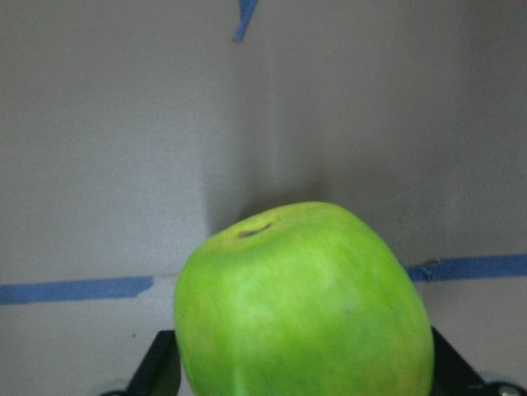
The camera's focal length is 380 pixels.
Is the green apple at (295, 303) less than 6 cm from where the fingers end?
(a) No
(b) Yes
b

